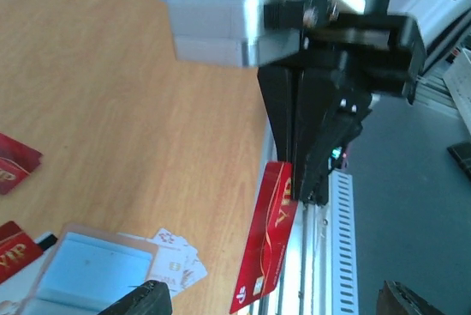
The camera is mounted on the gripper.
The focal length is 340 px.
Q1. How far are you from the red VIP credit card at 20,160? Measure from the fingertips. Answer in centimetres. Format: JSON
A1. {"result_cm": 42.4}

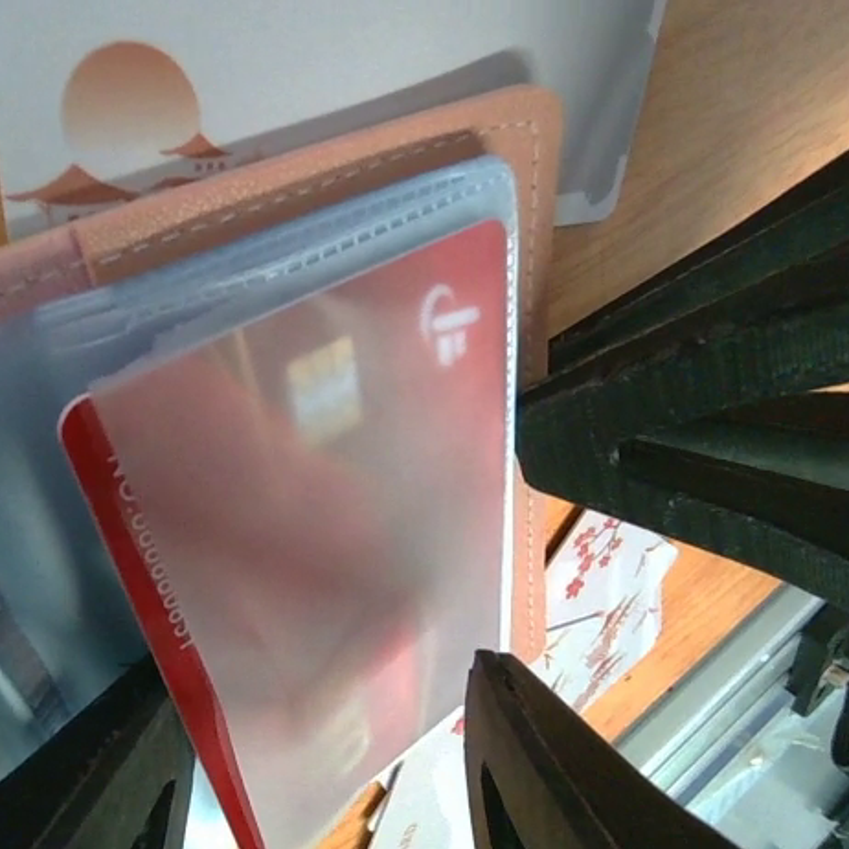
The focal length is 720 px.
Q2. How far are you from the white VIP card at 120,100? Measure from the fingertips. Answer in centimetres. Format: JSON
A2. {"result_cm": 7.4}

